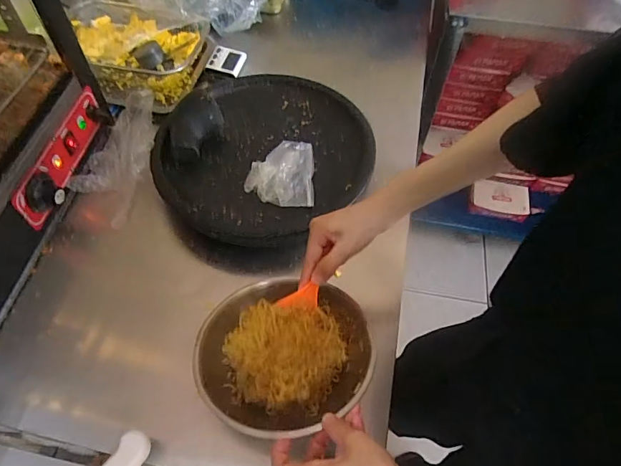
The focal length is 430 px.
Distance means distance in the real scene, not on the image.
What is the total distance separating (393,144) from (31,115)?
1105mm

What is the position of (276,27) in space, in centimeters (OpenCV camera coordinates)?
(-8.1, -48.2, 100.2)

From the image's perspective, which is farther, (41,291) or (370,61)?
(370,61)

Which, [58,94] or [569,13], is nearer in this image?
[58,94]

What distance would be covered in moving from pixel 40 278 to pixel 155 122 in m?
0.353

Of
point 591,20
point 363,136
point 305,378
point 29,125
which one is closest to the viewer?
point 305,378

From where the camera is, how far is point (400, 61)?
1205 millimetres

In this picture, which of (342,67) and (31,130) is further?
(342,67)

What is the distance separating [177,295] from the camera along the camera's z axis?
0.659 meters

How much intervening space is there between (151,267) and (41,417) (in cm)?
24.0

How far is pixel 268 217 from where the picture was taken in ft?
1.998

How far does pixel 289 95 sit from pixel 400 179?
14.74 inches

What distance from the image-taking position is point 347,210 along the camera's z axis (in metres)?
0.477

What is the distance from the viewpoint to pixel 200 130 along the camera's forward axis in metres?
0.667

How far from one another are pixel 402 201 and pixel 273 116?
356 mm

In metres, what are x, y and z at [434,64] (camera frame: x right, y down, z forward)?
(0.282, -0.383, 0.983)

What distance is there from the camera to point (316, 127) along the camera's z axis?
0.723 meters

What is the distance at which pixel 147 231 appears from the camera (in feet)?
2.169

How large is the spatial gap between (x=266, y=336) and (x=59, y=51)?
52.9cm

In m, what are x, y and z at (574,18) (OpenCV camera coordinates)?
(0.625, -0.506, 1.030)

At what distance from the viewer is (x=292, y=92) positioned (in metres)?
0.751

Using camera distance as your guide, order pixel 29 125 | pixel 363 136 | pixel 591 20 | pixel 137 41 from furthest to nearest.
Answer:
pixel 591 20 > pixel 137 41 > pixel 363 136 > pixel 29 125

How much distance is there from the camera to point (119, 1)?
34.16 inches
